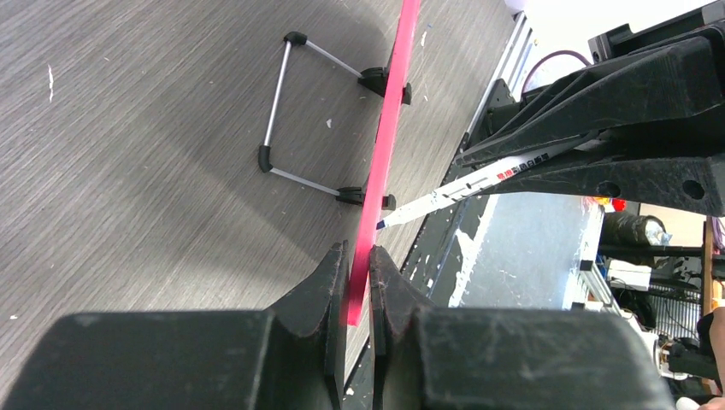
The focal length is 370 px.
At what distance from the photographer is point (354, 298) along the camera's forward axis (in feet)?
0.437

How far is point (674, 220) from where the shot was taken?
307.1 centimetres

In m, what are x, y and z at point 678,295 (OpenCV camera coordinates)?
(2.611, 0.724, 3.014)

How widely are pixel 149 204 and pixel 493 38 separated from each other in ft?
2.110

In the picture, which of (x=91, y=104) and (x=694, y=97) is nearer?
(x=694, y=97)

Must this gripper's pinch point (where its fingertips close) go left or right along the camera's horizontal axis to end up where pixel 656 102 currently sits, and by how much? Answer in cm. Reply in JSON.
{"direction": "right", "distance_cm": 10.5}

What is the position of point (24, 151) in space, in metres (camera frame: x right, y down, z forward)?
(-0.227, -0.038, 0.246)

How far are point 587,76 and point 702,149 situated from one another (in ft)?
0.210

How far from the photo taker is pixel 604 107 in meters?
0.145

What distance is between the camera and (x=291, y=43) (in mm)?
387

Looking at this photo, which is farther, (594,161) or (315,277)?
(594,161)

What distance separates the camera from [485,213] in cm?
61.2

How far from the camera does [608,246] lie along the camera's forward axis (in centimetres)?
303.0

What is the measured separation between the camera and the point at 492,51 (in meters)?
0.671

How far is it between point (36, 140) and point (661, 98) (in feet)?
1.145

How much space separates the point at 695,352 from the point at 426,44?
3.301 ft

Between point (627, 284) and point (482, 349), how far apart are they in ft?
13.072

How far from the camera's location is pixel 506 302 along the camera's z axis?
63.6 cm

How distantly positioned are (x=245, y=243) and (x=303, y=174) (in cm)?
9.4

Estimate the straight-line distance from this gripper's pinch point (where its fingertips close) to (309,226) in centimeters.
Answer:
24.6

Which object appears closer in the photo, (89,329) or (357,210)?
(89,329)

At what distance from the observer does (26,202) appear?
0.245m

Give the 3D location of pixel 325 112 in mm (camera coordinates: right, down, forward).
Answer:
(-41, -106, 412)

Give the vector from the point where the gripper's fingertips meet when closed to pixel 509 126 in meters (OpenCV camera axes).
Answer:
(0.087, -0.064, 0.061)

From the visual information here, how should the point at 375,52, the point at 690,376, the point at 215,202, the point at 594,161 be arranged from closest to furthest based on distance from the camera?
1. the point at 594,161
2. the point at 215,202
3. the point at 375,52
4. the point at 690,376

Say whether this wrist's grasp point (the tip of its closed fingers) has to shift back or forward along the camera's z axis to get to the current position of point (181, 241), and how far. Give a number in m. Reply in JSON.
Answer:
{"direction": "forward", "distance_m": 0.158}

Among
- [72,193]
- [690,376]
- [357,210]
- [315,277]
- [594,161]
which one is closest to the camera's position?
[315,277]
